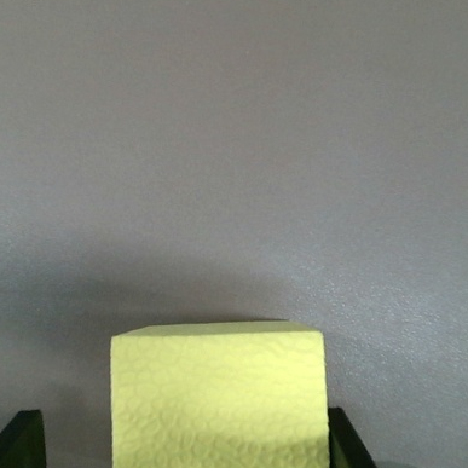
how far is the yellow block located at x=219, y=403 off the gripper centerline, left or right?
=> Roughly 1.2 centimeters to the right.
